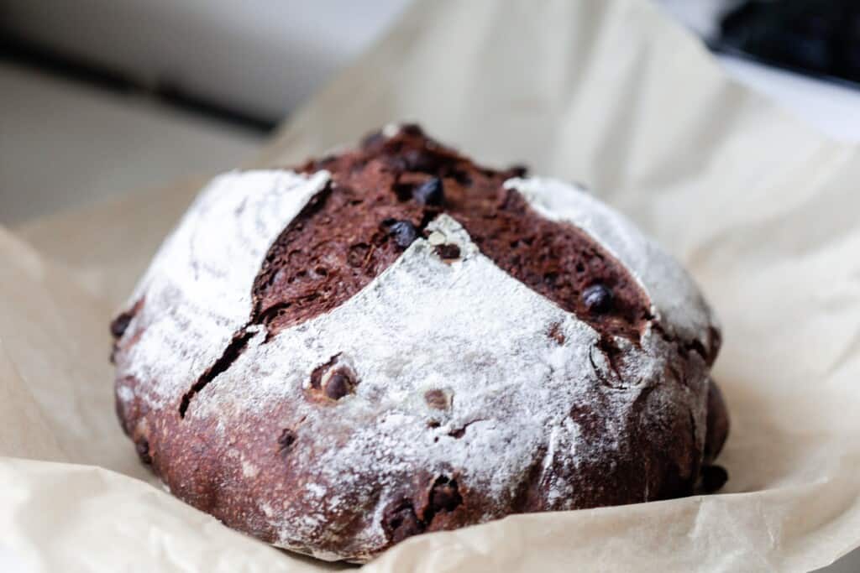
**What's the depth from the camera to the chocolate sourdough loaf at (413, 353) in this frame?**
49.0 centimeters.

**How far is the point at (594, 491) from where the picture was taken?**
48.8 centimeters.

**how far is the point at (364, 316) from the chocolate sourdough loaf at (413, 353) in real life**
2.1 centimeters.

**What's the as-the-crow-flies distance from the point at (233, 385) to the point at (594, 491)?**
12.0 centimeters.

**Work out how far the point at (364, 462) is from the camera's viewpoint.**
47.8 centimeters.

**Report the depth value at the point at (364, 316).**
49.8 centimeters.

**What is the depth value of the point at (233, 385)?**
50.0 centimeters.

